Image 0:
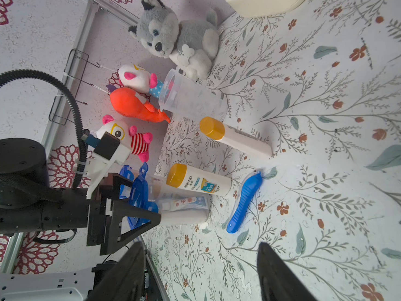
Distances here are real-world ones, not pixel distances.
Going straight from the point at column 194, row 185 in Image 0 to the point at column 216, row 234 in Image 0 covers 10.8 centimetres.
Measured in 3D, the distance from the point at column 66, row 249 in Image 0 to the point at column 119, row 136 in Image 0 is 45.2 centimetres.
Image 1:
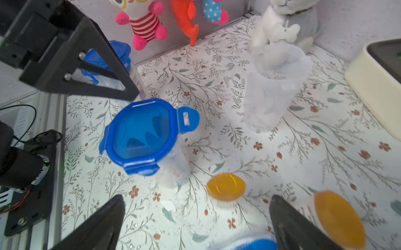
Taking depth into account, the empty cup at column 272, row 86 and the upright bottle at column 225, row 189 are 13.8 centimetres apart.
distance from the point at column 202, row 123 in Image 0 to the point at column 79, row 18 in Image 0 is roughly 71.7 centimetres
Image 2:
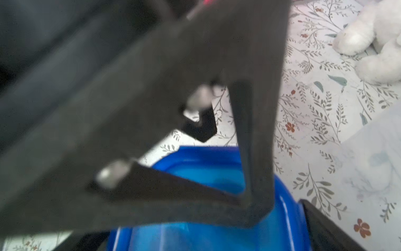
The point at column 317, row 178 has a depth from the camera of 22.4 centimetres.
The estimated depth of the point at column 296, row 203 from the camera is 8.6 centimetres.
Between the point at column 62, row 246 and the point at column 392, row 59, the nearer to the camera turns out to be the point at column 62, row 246.
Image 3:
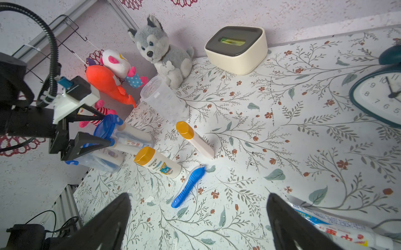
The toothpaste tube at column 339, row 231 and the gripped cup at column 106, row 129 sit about 46.5 centimetres from each other.
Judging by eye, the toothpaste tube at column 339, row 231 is 18.3 centimetres from the camera.
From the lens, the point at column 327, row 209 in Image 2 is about 20.8 centimetres away.
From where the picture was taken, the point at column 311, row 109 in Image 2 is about 26.8 centimetres away.
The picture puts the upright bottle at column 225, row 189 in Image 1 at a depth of 15.5 centimetres.
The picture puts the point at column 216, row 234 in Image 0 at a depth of 34.6 centimetres.
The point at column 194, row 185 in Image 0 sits 30.9 centimetres from the camera.
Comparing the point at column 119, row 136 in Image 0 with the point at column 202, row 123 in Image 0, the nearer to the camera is the point at column 202, row 123 in Image 0.
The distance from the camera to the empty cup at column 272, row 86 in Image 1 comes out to 20.0 centimetres.
